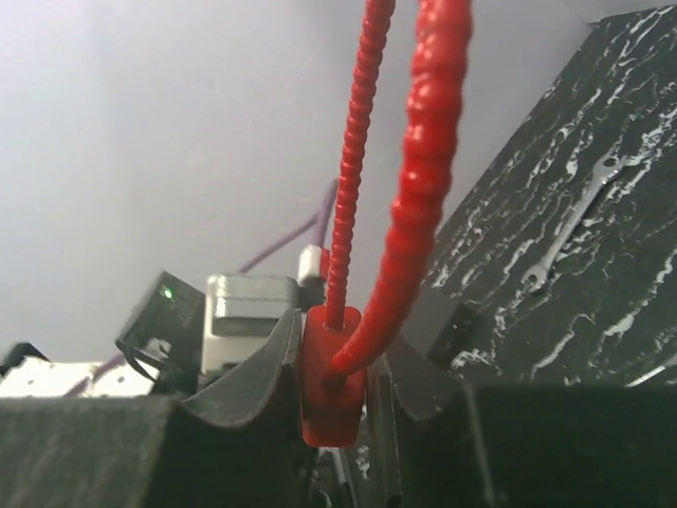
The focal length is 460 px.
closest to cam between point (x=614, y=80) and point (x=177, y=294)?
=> Point (x=177, y=294).
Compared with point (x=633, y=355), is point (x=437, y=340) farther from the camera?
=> Yes.
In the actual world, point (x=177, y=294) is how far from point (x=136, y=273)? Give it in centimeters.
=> 50.7 centimeters.
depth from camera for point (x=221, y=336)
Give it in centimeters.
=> 24.5 centimeters.
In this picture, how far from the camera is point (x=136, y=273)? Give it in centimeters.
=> 76.8 centimeters.
